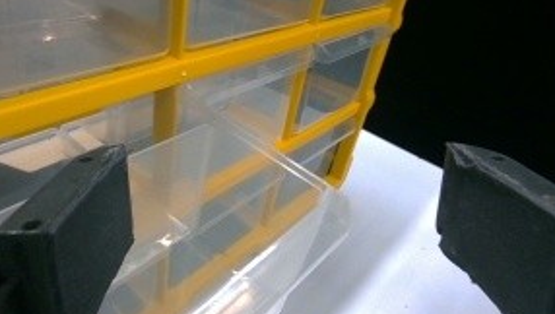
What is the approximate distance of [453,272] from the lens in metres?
0.427

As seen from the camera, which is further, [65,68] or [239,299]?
[65,68]

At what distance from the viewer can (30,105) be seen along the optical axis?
0.146m

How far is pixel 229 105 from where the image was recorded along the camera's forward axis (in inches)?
10.14

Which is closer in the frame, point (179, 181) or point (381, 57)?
point (179, 181)

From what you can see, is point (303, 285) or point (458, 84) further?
point (458, 84)

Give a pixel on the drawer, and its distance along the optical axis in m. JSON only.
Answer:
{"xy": [249, 196], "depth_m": 0.198}

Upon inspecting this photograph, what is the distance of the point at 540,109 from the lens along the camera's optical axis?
92.1 cm

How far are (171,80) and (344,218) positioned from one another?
0.333ft

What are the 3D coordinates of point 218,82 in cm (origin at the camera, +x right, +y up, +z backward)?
(-3.2, 4.1, -22.6)

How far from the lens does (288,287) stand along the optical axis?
0.139 meters

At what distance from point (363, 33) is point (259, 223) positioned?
20.9 centimetres

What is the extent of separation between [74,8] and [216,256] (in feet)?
0.450

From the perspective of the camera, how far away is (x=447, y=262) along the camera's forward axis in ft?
1.434

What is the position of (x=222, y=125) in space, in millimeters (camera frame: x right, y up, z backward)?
(-26, 15, -194)

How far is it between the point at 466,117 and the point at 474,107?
0.028 m

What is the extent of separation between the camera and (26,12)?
138 millimetres

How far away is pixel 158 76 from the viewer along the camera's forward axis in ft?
0.623
